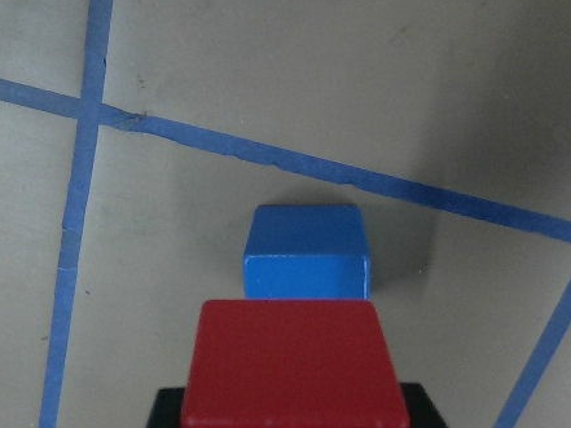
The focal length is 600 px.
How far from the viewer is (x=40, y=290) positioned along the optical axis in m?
0.304

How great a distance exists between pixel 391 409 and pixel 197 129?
16.7 centimetres

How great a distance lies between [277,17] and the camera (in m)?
0.246

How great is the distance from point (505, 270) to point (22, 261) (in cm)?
23.5

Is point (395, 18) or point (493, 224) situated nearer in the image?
point (395, 18)

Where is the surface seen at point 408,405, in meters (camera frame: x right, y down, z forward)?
(0.029, 0.045, 0.144)

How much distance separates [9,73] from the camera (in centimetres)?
25.9

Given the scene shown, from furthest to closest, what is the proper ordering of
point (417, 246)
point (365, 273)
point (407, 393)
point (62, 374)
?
point (62, 374) > point (417, 246) > point (365, 273) > point (407, 393)

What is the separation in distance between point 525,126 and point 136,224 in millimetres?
179

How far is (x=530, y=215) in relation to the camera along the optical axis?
276mm

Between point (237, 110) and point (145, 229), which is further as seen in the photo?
point (145, 229)

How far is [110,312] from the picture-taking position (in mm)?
307

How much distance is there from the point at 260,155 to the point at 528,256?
5.15 inches

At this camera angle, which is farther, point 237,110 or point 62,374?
point 62,374

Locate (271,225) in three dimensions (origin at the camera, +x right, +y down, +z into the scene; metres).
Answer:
(-0.006, 0.005, 0.261)

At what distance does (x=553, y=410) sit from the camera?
0.317m

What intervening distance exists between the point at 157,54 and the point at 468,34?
12.8cm

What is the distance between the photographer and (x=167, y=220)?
0.285 m

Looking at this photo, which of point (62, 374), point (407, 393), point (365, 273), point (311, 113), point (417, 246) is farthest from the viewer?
point (62, 374)

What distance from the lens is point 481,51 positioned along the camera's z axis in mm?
248

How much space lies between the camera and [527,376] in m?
0.310

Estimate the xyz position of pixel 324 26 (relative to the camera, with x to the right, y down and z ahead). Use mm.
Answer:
(16, -77, 247)

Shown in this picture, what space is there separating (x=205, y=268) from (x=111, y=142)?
7.5 centimetres
